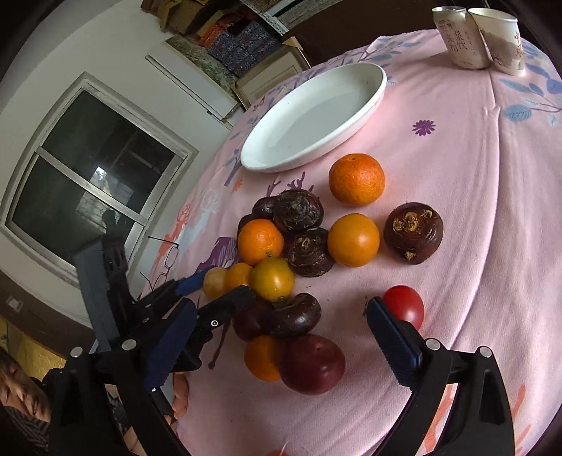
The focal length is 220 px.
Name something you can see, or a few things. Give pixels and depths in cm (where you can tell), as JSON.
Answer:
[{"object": "paper cup", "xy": [502, 39]}, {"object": "dark red plum", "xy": [313, 363], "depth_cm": 10.5}, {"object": "drink can", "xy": [457, 39]}, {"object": "red tomato", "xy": [404, 305], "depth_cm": 9.6}, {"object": "dark bulb", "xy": [295, 316], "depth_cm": 13.2}]

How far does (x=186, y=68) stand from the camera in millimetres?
1058

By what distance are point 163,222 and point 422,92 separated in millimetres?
1399

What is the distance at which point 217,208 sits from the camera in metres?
0.385

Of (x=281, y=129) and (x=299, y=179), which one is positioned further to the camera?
(x=281, y=129)

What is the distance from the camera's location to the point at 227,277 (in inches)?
8.02

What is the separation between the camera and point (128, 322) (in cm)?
13.2

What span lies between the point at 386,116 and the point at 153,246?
4.489ft

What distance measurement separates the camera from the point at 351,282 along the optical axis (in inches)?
5.92

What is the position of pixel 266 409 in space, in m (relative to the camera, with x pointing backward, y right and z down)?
(-0.133, -0.013, 0.136)

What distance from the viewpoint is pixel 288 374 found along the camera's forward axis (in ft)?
0.366

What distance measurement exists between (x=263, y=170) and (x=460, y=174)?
21.0 centimetres

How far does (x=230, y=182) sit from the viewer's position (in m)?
0.401

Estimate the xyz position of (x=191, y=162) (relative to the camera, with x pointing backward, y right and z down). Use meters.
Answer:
(-1.316, -0.622, -0.525)

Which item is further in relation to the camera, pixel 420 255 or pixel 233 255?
pixel 233 255

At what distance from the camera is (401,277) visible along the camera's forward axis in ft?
0.411

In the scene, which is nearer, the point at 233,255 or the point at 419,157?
the point at 419,157

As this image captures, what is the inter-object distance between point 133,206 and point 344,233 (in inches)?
57.93
